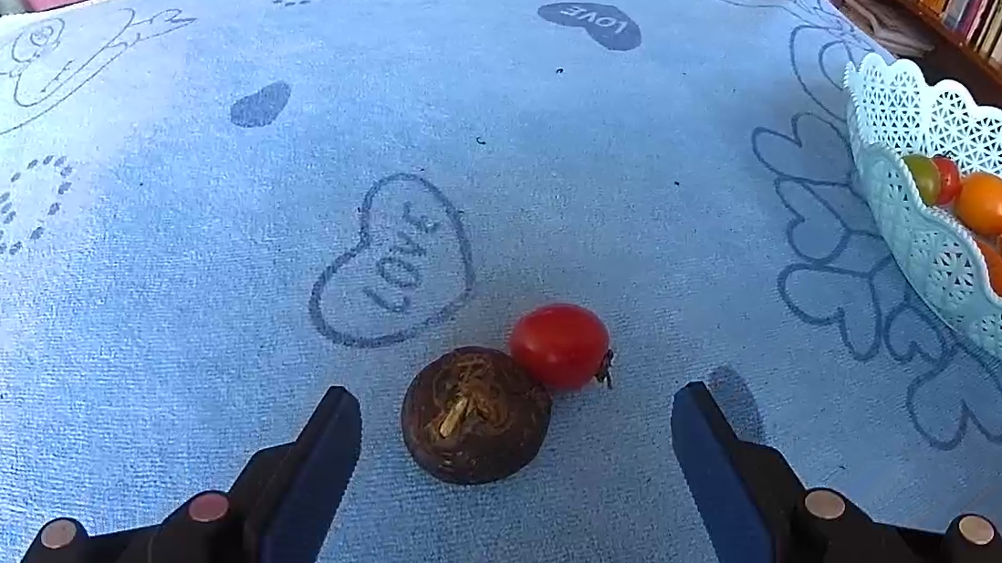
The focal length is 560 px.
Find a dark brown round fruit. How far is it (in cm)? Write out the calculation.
Location: (474, 412)
Edge pixels: (422, 369), (524, 466)
Size in pixels = sqrt((524 - 422)^2 + (466 - 369)^2) = 141 px
Physical size: about 3.7 cm
Depth = focal length * physical size / size in pixels = 560 * 3.7 / 141 = 14.7 cm
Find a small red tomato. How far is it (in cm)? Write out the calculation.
Location: (559, 343)
Edge pixels: (509, 347), (609, 347)
Size in pixels = 609 - 509 = 100 px
Physical size: about 2.9 cm
Depth = focal length * physical size / size in pixels = 560 * 2.9 / 100 = 16.2 cm
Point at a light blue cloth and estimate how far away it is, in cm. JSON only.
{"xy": [154, 219], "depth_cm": 19.6}
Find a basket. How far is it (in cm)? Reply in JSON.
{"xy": [899, 116], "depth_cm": 26.2}
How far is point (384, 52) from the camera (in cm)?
29.4
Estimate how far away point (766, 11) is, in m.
0.388
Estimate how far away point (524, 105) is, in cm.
27.1
